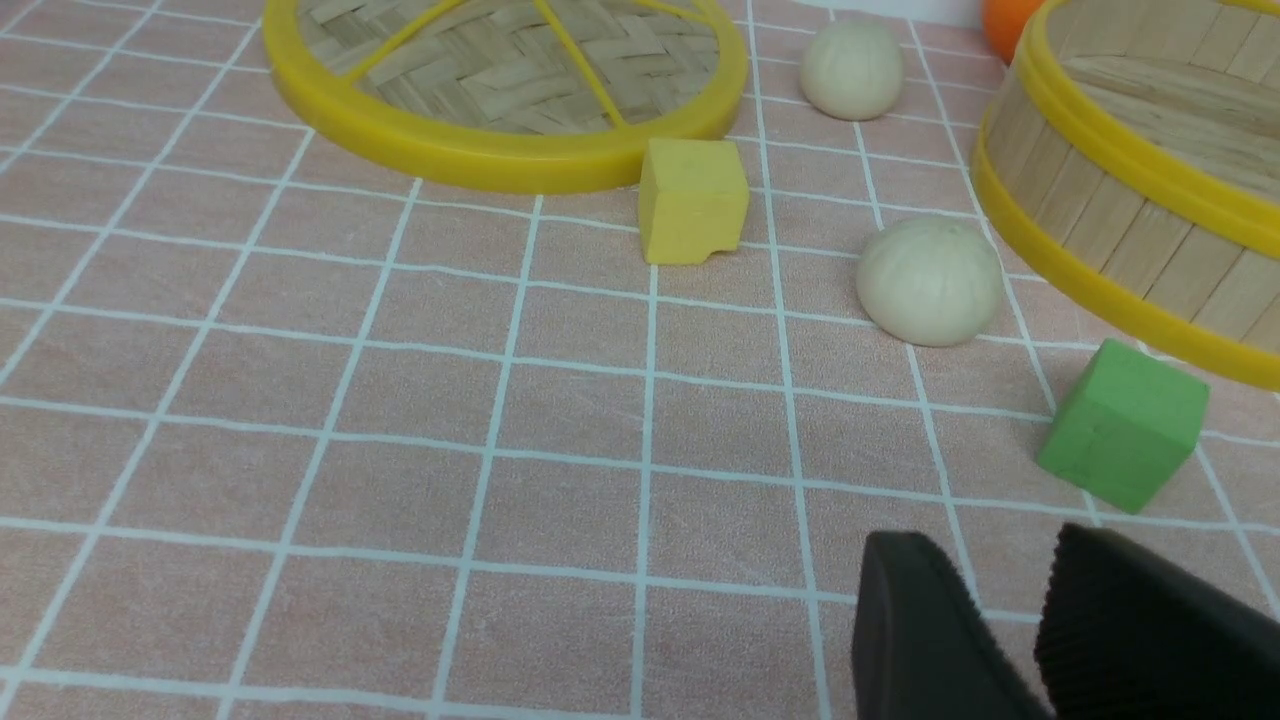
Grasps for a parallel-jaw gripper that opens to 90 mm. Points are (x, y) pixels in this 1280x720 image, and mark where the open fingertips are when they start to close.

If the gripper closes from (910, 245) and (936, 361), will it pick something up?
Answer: Yes

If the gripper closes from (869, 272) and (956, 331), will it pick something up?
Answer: No

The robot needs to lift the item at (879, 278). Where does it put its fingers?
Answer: [[828, 260], [1017, 339]]

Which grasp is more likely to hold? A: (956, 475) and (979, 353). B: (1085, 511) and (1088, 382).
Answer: B

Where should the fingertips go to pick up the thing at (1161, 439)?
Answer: [[1017, 407], [1188, 491]]

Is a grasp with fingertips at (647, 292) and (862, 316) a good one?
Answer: No

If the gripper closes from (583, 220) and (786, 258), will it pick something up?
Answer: Yes

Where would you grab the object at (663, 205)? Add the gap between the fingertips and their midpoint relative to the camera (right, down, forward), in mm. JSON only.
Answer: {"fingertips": [[612, 219], [755, 223]], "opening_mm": 58, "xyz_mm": [16, -60, 359]}

